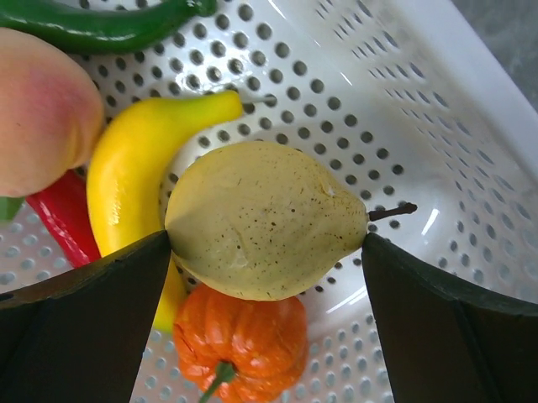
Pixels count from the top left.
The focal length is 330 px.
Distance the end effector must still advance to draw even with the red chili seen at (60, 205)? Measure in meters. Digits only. 0.036
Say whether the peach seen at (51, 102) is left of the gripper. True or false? True.
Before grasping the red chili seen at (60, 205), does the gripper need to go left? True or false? True.
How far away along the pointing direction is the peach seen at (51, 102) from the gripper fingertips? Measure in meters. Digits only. 0.037
